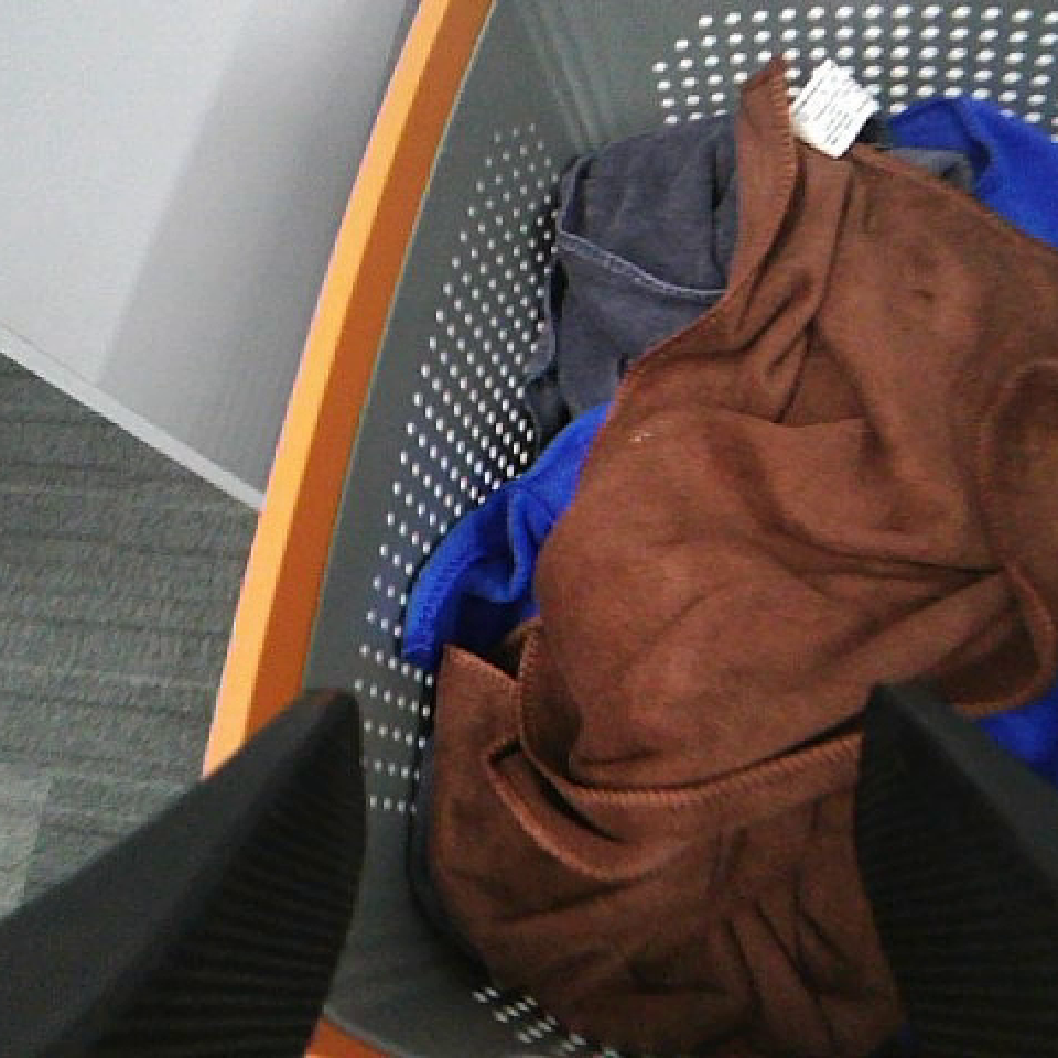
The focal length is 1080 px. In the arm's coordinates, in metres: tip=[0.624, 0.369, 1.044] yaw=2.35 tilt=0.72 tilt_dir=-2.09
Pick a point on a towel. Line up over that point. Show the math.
Towel: pixel (832, 549)
Going straight down, the gripper lands at: (741, 812)
Gap right in the picture ≈ 0.027 m
Gap up in the picture ≈ 0.080 m
Picture right, in the arm's axes = (cos(yaw), sin(yaw)) = (cos(2.35), sin(2.35)) = (-0.703, 0.711)
Picture up, in the arm's axes = (-sin(yaw), cos(yaw)) = (-0.711, -0.703)
Move = gap right · picture right + gap up · picture up = 0.027 · (-0.703, 0.711) + 0.080 · (-0.711, -0.703) = (-0.076, -0.037) m
Target = tip + move = (0.624, 0.369) + (-0.076, -0.037) = (0.548, 0.332) m
Length of the move = √((-0.076)² + (-0.037)²) = 0.085 m
Lined up to begin with (within 0.02 m)? 0.085 ≥ 0.02, so no
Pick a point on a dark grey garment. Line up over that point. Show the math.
Dark grey garment: pixel (644, 243)
Going straight down, the gripper lands at: (741, 812)
Gap right in the picture ≈ -0.034 m
Gap up in the picture ≈ 0.203 m
Picture right, in the arm's axes = (cos(yaw), sin(yaw)) = (cos(2.35), sin(2.35)) = (-0.703, 0.711)
Picture up, in the arm's axes = (-sin(yaw), cos(yaw)) = (-0.711, -0.703)
Move = gap right · picture right + gap up · picture up = -0.034 · (-0.703, 0.711) + 0.203 · (-0.711, -0.703) = (-0.120, -0.167) m
Target = tip + move = (0.624, 0.369) + (-0.120, -0.167) = (0.504, 0.202) m
Length of the move = √((-0.120)² + (-0.167)²) = 0.206 m
Lined up to begin with (within 0.02 m)? 0.206 ≥ 0.02, so no
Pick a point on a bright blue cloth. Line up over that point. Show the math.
Bright blue cloth: pixel (1021, 179)
Going straight down, the gripper lands at: (741, 812)
Gap right in the picture ≈ 0.105 m
Gap up in the picture ≈ 0.231 m
Picture right, in the arm's axes = (cos(yaw), sin(yaw)) = (cos(2.35), sin(2.35)) = (-0.703, 0.711)
Picture up, in the arm's axes = (-sin(yaw), cos(yaw)) = (-0.711, -0.703)
Move = gap right · picture right + gap up · picture up = 0.105 · (-0.703, 0.711) + 0.231 · (-0.711, -0.703) = (-0.238, -0.088) m
Target = tip + move = (0.624, 0.369) + (-0.238, -0.088) = (0.386, 0.281) m
Length of the move = √((-0.238)² + (-0.088)²) = 0.254 m
Lined up to begin with (within 0.02 m)? 0.254 ≥ 0.02, so no
